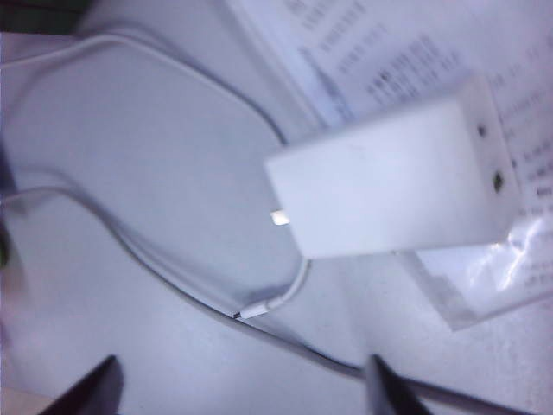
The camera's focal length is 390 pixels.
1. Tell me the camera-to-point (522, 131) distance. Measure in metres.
Point (522, 131) appears at a camera distance of 0.121 metres.
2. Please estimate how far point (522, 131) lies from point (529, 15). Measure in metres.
Measured in 3D, the distance from point (522, 131) to point (529, 15) is 0.033 metres.
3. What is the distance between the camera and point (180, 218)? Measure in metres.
Measured from the camera, point (180, 218) is 0.223 metres away.
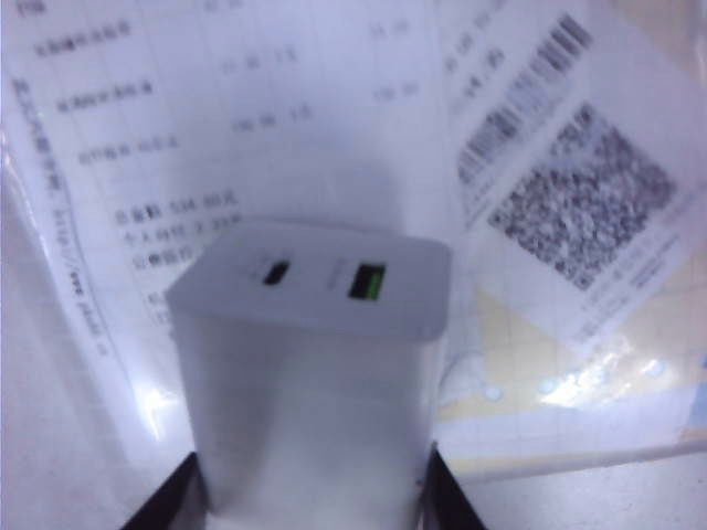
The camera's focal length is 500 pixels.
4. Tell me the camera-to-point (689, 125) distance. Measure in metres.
Point (689, 125) appears at a camera distance of 0.106 metres.
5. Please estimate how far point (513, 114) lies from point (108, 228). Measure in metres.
Measured in 3D, the distance from point (513, 114) to point (108, 228) is 0.091 metres.
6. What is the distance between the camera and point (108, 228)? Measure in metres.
Measured from the camera, point (108, 228) is 0.112 metres away.
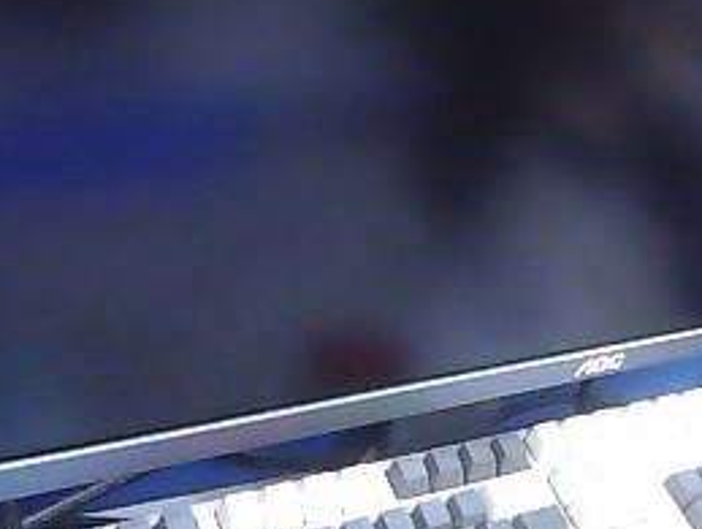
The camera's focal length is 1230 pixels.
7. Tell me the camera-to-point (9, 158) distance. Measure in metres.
Point (9, 158) appears at a camera distance of 0.347 metres.
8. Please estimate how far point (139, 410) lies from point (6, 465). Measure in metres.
Measured in 3D, the distance from point (139, 410) to point (6, 465) is 0.042 metres.
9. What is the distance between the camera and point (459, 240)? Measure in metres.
Measured from the camera, point (459, 240) is 0.435 metres away.
